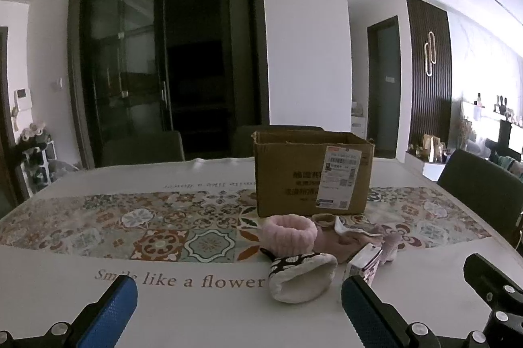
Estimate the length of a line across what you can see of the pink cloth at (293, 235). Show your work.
Actual size ≈ 8.4 cm
Opposite edges: (261, 235), (316, 235)
Size in pixels = 316 - 261 = 55 px
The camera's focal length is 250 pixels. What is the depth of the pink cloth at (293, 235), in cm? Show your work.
Distance = focal length · actual size / size in pixels = 250 · 8.4 / 55 = 38.2 cm
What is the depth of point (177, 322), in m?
0.279
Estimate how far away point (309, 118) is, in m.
1.593
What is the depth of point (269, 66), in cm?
144.3
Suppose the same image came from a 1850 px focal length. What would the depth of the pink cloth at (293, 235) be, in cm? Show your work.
Distance = focal length · actual size / size in pixels = 1850 · 8.4 / 55 = 282.5 cm
